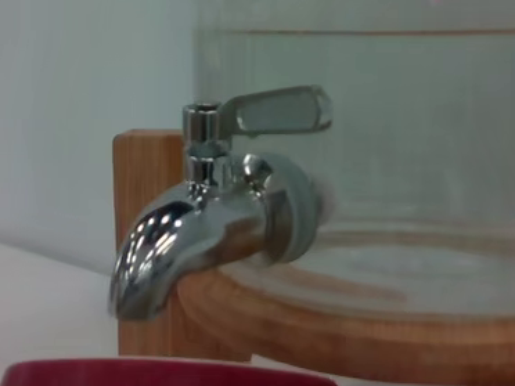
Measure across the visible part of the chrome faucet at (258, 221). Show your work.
True size ~ 4.1 cm
Edges: (178, 184), (311, 246)
Size in the image = sqrt((311 - 178)**2 + (246 - 184)**2) = 147 px
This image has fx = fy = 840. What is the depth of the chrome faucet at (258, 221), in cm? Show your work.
Distance = focal length * true size / size in the image = 840 * 4.1 / 147 = 23.4 cm
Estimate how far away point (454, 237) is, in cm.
23.3
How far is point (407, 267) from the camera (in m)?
0.235
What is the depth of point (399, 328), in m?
0.228
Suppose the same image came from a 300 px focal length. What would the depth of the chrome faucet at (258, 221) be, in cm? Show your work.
Distance = focal length * true size / size in the image = 300 * 4.1 / 147 = 8.4 cm
